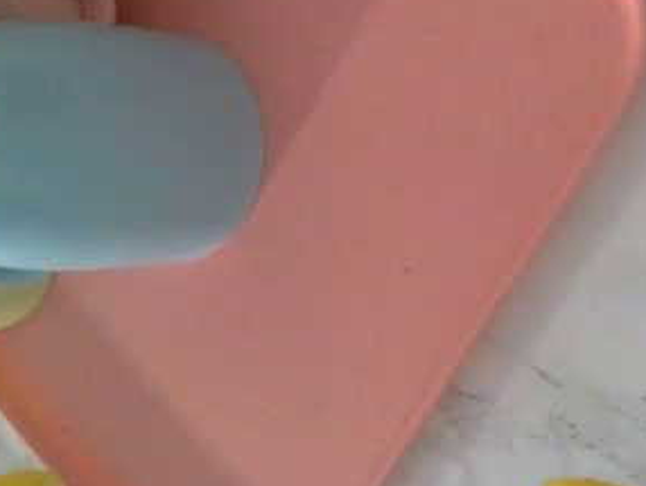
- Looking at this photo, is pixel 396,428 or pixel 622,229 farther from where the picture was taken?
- pixel 396,428
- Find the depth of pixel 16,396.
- 0.374m
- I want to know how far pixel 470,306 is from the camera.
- 0.265m
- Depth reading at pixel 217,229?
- 0.301m
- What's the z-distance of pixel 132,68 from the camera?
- 0.264m
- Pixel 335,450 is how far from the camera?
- 0.294m
